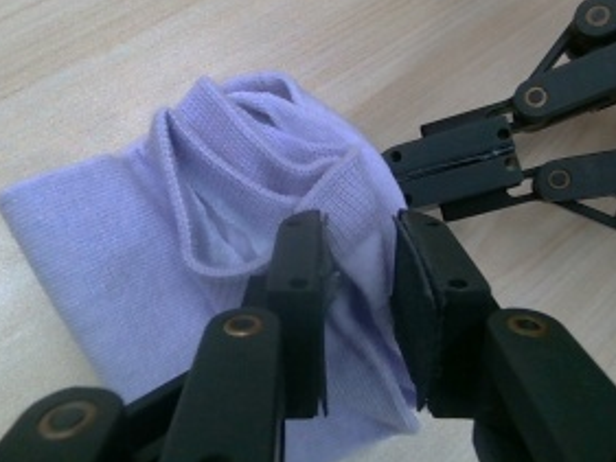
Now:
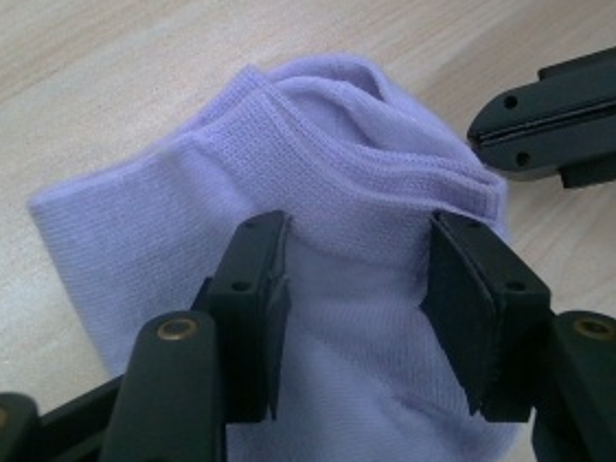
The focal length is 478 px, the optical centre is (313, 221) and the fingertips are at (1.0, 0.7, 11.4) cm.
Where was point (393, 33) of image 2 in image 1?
[323, 61]
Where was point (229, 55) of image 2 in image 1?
[179, 78]
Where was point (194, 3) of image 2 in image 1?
[147, 32]
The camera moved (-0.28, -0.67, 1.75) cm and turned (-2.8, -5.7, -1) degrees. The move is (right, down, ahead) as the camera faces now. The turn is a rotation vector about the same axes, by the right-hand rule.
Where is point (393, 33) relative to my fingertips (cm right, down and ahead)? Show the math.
Match in image 1: (323, 61)
Lens distortion: small
Without the rotation = (323, 61) rotated by (2.8, 5.7, 1) degrees = (375, 34)
Shift in x = 375 − 393 = -18 px
Pixels from centre = 375 − 313 = 62 px
Depth = (focal length × move right − pixels from centre × move ahead) / shift = (478 × (-0.28) − 62 × 1.75) / (-18) = (-133.84 − 108.5) / (-18) = -242.34 / (-18) = 13.5 cm
Right of the camera = (x − centre x) × depth / focal length = (393 − 313) × 13.5 / 478 = 2.3 cm
Down from the camera = (y − centre y) × depth / focal length = (33 − 221) × 13.5 / 478 = -5.3 cm
From the fingertips = (right, down, depth) − fingertips = (2.3, -5.3, 13.5) − (1.0, 0.7, 11.4) = (1.3, -6.0, 2.1) cm
Would closing now pinch that exact spot? no
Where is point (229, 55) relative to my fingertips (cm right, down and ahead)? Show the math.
Match in image 1: (179, 78)
Lens distortion: small
Without the rotation = (179, 78) rotated by (2.8, 5.7, 1) degrees = (230, 54)
Shift in x = 230 − 229 = 1 px, too small to triangulate
Depth by eye ≈ 12.0 cm
Right of the camera = (x − centre x) × depth / focal length = (229 − 313) × 12.0 / 478 = -2.1 cm
Down from the camera = (y − centre y) × depth / focal length = (55 − 221) × 12.0 / 478 = -4.2 cm
From the fingertips = (right, down, depth) − fingertips = (-2.1, -4.2, 12.0) − (1.0, 0.7, 11.4) = (-3.1, -4.9, 0.6) cm
Would closing now pinch that exact spot? no
